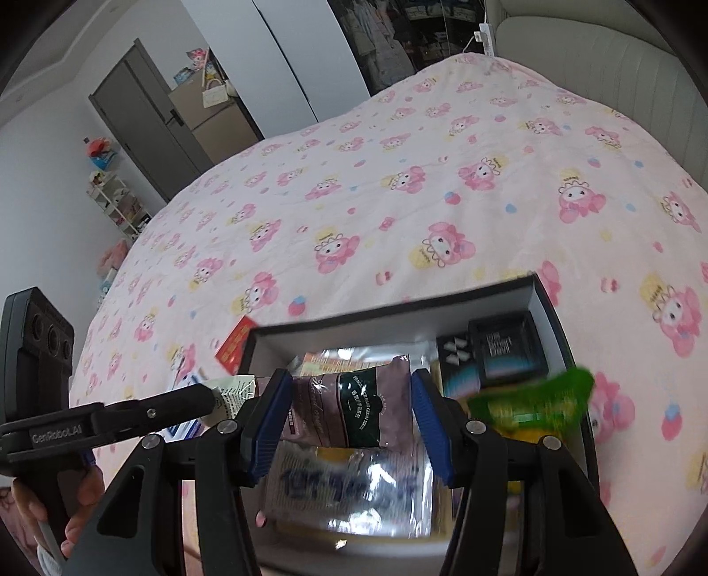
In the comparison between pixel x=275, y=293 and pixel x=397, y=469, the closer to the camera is pixel x=397, y=469.
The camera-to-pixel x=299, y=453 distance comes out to 0.245 metres.
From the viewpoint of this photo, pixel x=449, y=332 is 0.267 metres away.
